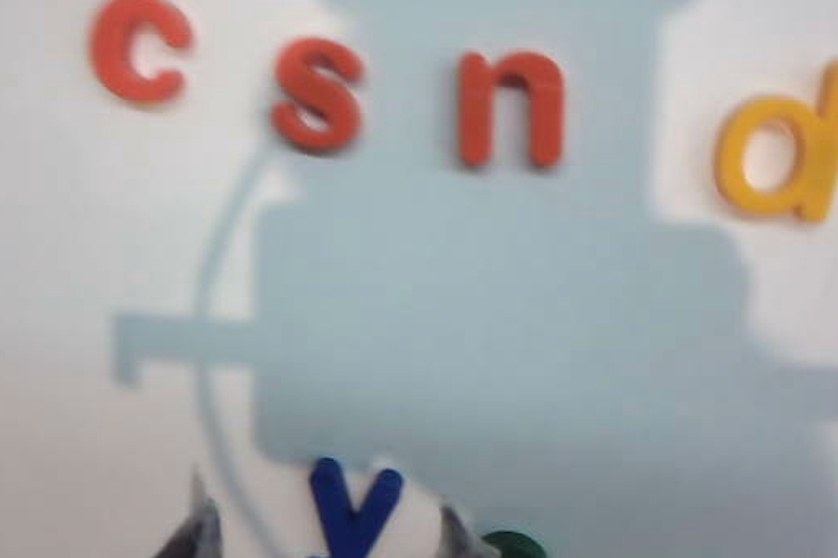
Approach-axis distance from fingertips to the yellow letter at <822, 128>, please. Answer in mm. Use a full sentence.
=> Moving straight along its axis, the tool tip reaches the level of the yellow letter at <822, 128> after 76 millimetres.
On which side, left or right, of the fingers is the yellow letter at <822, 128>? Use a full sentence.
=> To bring the tool in line with the yellow letter at <822, 128>, nudge it right.
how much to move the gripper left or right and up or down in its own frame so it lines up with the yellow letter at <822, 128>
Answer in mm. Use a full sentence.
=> It's 91 millimetres right and 21 millimetres up in the gripper's frame.
